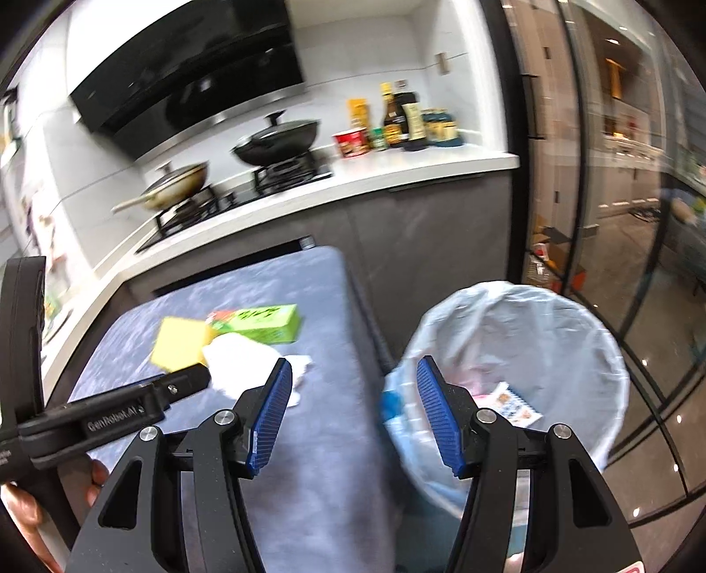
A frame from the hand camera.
Which is the closer of the two, the spot at pixel (468, 286) or the kitchen counter seen at (397, 172)?
I'd say the kitchen counter seen at (397, 172).
Which is the closer of the two, the table seen at (318, 441) or the lined trash bin seen at (521, 353)?
I'd say the table.
Which is the closer of the two, the printed wrapper seen at (514, 403) or the spot at pixel (381, 505)?
I'd say the spot at pixel (381, 505).
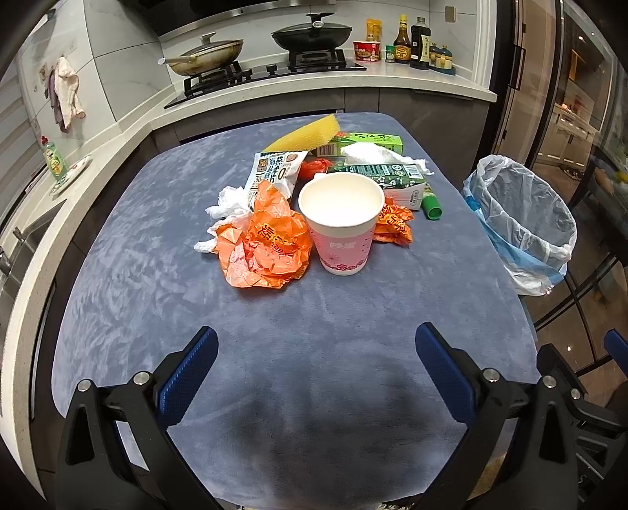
Which is the closer of the two, the green tube seen at (431, 206) or the pink paper cup seen at (340, 223)?
I'd say the pink paper cup.
Which is the closer of the two, the smaller orange wrapper seen at (393, 221) or the white snack bag seen at (274, 170)?
I'd say the smaller orange wrapper.
Which is the closer of the two, the yellow sponge seen at (306, 135) or the blue-covered table seen at (156, 274)?
I'd say the blue-covered table.
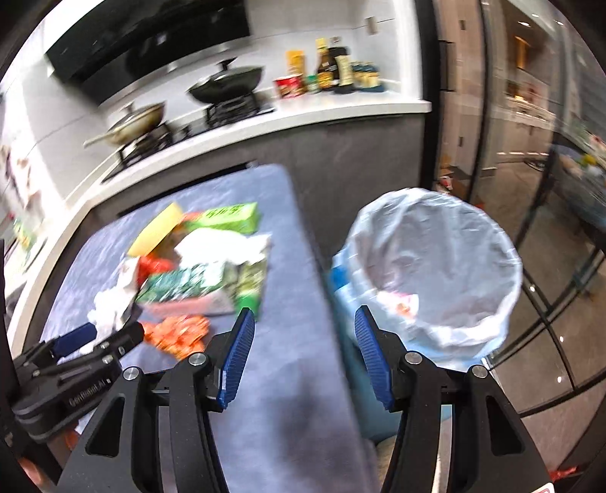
Which is the closer of the two, the spot at pixel (177, 79) or the spot at pixel (372, 253)?
I'd say the spot at pixel (372, 253).
Which is the closer of the two, the plastic-lined blue bin seen at (436, 265) or the spot at pixel (398, 159)?
I'd say the plastic-lined blue bin seen at (436, 265).
Which is the closer of the two, the spot at pixel (308, 418) or the spot at pixel (267, 159)?
I'd say the spot at pixel (308, 418).
